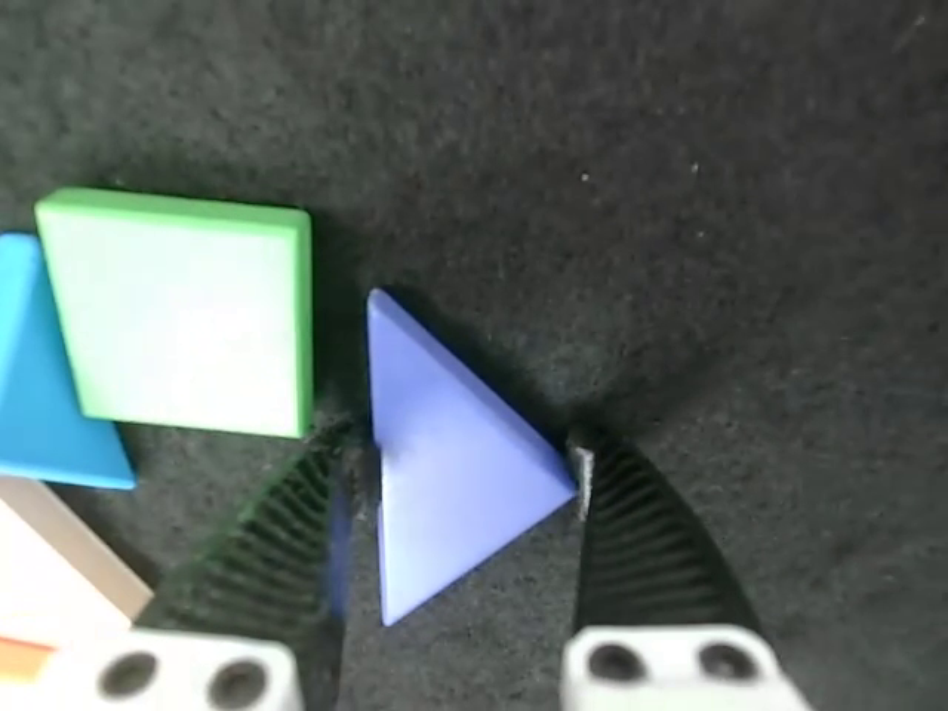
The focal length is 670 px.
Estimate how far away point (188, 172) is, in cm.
9.4
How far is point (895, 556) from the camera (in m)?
0.12
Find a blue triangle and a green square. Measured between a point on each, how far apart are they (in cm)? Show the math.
Blue triangle: at (471, 477), depth ≈ 11.3 cm
Green square: at (185, 304), depth ≈ 9.6 cm
Offset in the image plane ≈ 4.9 cm
Depth offset = 11.3 − 9.6 = 1.7 cm
Distance = √(offset in the image plane² + depth offset²) = √(4.9² + 1.7²) = 5.2 cm
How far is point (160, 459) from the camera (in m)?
0.12
